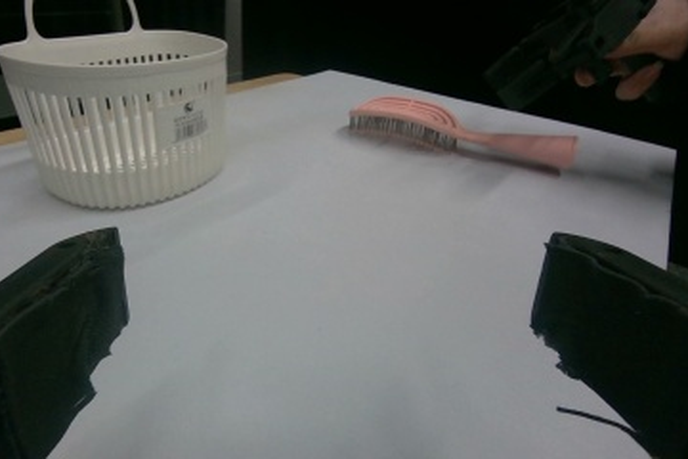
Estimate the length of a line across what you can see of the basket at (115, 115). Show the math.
Real size ≈ 14.0 cm
Edge pixels: (14, 104), (224, 104)
Size in pixels = 224 - 14 = 210 px
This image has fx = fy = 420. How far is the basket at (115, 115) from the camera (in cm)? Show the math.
Distance = focal length · real size / size in pixels = 420 · 14.0 / 210 = 28.0 cm
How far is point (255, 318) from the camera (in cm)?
22.0
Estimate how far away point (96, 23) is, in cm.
180.8
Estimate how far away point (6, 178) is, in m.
0.335
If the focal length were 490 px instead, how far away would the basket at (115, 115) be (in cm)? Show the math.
Distance = focal length · real size / size in pixels = 490 · 14.0 / 210 = 32.7 cm
